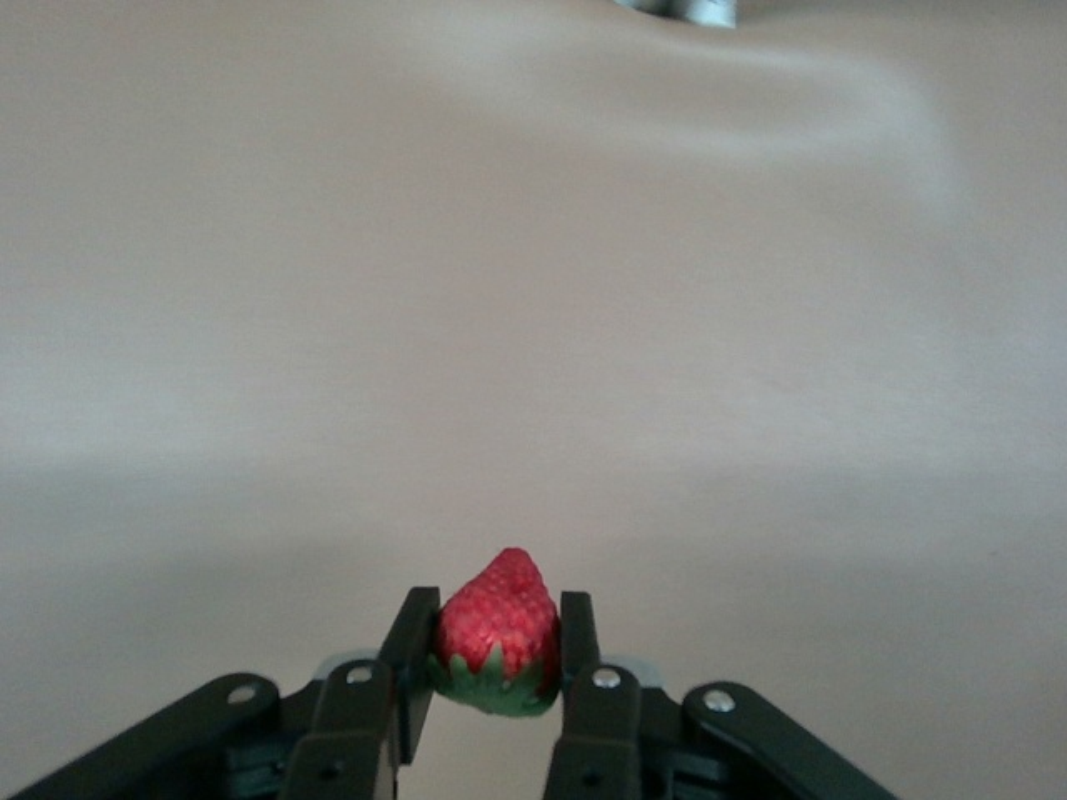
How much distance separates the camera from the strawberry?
13.3 cm
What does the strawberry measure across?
2.7 cm
